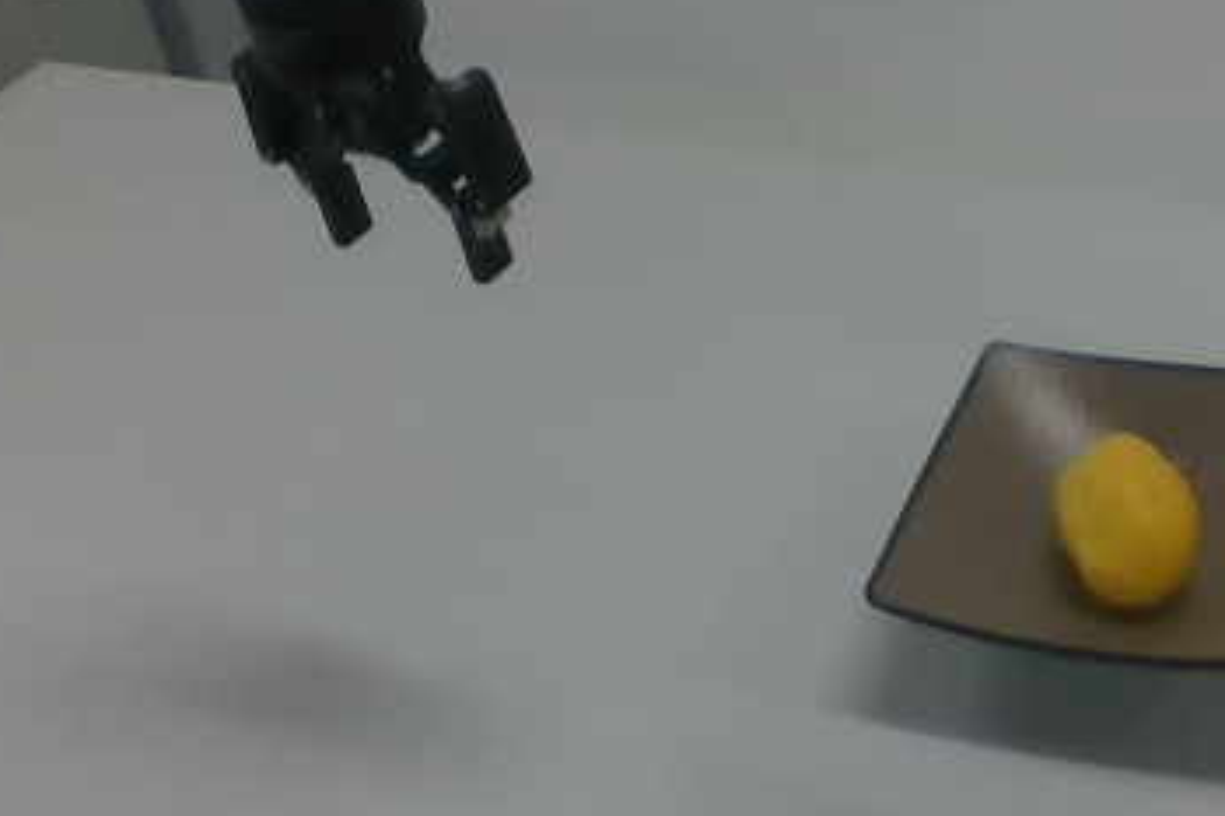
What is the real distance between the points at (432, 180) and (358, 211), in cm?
9.8
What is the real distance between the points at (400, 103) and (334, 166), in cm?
9.9
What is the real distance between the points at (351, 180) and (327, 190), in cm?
1.6
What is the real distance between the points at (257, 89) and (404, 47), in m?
0.101
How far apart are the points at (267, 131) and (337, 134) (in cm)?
4.9
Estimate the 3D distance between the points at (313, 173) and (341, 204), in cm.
2.6
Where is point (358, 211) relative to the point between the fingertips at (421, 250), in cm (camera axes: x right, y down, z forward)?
-3.3, -1.9, 2.2
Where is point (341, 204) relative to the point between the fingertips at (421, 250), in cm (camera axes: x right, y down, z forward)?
-4.0, -2.2, 1.2
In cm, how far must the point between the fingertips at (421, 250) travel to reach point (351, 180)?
5.1
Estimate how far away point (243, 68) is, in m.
0.967
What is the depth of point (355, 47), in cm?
89.4
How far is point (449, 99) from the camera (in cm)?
89.7
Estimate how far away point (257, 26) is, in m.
0.898
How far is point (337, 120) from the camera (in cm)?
95.0
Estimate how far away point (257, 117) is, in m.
0.987
